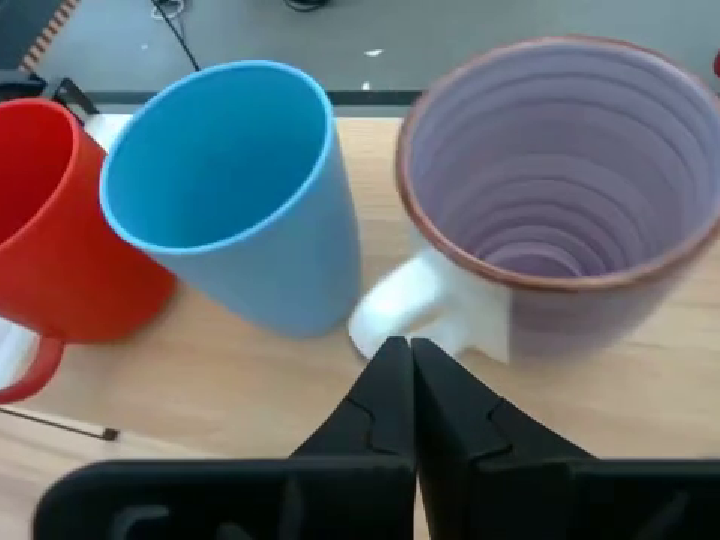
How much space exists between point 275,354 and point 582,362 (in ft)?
0.45

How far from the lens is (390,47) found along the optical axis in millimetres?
2012

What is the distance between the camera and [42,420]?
1.356 ft

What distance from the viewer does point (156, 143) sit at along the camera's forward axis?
0.593 feet

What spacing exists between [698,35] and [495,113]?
2.04 metres

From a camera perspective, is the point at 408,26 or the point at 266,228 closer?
the point at 266,228

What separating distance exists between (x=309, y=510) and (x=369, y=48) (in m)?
2.21

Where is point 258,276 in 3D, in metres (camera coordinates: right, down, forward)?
(-0.032, 0.002, 0.157)

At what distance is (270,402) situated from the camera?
0.22 meters

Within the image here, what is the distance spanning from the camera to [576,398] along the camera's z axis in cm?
19.5

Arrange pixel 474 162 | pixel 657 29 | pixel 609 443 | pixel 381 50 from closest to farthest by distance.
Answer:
pixel 474 162, pixel 609 443, pixel 657 29, pixel 381 50

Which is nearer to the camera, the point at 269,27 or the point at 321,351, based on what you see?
the point at 321,351

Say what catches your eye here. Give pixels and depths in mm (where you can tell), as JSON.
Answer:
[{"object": "white handle", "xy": [417, 306]}, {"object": "purple-grey cup", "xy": [570, 179], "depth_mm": 168}]

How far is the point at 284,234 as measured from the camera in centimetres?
14.7

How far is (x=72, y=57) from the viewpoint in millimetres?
2426

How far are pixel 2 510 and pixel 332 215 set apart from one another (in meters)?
0.41

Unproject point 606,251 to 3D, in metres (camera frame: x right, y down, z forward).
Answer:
(0.090, -0.007, 0.175)

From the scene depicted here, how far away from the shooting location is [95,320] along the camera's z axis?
0.23 m
